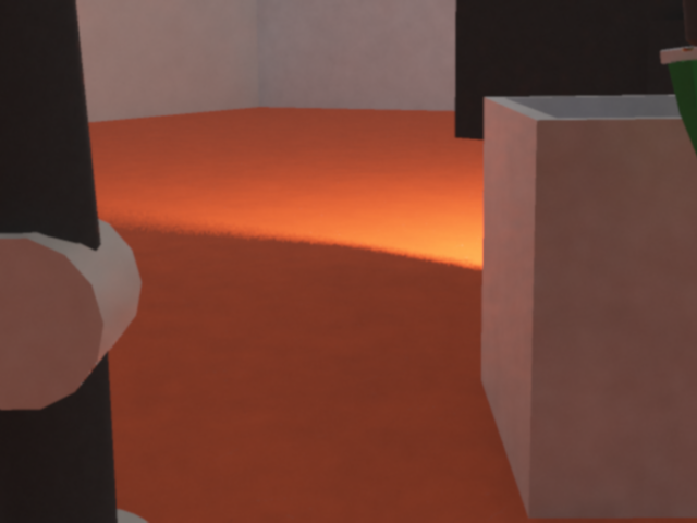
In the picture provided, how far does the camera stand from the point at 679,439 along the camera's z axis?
0.604 metres

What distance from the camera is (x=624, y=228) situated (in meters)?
0.582

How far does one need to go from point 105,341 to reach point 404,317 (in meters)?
0.631

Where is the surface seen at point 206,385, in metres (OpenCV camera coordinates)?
(-0.111, 0.097, 0.864)

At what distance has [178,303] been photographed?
1.141 metres

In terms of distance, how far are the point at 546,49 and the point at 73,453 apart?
89.1 cm

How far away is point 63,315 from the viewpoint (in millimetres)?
447

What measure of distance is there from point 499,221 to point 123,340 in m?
0.412

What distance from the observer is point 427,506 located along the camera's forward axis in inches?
24.88

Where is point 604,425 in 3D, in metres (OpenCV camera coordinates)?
(0.140, 0.090, 0.603)

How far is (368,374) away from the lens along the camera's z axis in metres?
0.887

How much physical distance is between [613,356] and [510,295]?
104 mm

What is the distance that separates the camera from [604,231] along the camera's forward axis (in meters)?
0.583

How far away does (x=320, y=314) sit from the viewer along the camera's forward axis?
1.087 m

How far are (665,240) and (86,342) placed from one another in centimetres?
30.8

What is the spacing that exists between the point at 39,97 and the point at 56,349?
0.102 m

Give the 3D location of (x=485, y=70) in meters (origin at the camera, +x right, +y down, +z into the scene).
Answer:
(0.161, -0.226, 1.303)

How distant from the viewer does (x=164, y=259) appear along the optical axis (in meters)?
1.377
